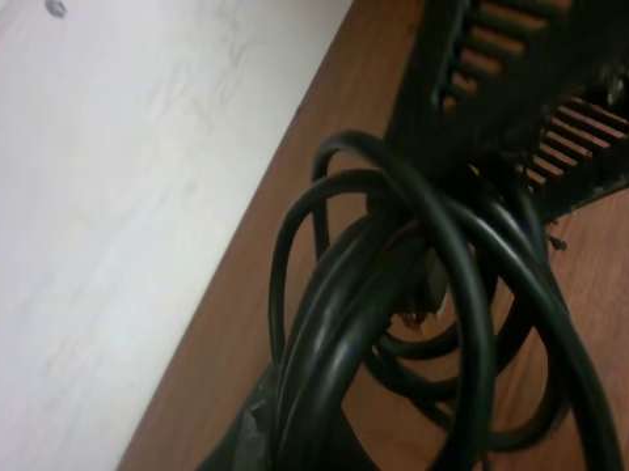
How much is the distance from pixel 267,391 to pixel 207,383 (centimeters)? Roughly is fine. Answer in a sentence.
The estimated distance from pixel 207,383 to pixel 267,391 is 48 centimeters.
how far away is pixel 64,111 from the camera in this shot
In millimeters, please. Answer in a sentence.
Pixel 64,111 appears at a camera distance of 449 millimeters.
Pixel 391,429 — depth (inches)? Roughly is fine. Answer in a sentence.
Relative to the camera, pixel 391,429 sits at a depth of 15 inches.
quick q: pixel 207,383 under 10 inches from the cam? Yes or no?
No.
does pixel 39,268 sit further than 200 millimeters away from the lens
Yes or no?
Yes.
